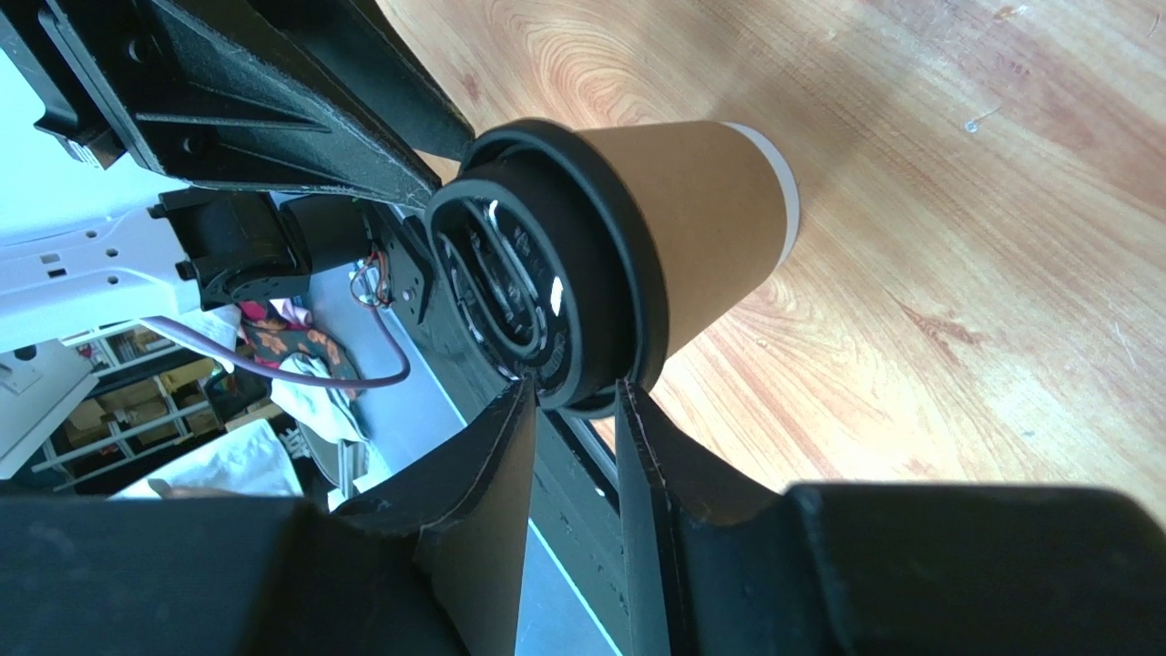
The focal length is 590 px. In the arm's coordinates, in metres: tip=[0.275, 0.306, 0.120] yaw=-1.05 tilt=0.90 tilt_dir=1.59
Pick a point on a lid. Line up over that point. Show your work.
Lid: pixel (547, 272)
Where the gripper would land: (589, 385)
Error right in the image ≈ -0.015 m
Error up in the image ≈ 0.028 m
Image right, in the arm's axes = (cos(yaw), sin(yaw)) = (cos(-1.05), sin(-1.05)) = (0.498, -0.867)
Image up, in the arm's axes = (-sin(yaw), cos(yaw)) = (0.867, 0.498)
Move = error right × image right + error up × image up = -0.015 × (0.498, -0.867) + 0.028 × (0.867, 0.498) = (0.017, 0.027) m
Goal = tip + move = (0.275, 0.306) + (0.017, 0.027) = (0.292, 0.333) m
Length of the move = √(0.017² + 0.027²) = 0.032 m
Lined up to begin with (within 0.02 m)? 0.032 ≥ 0.02, so no
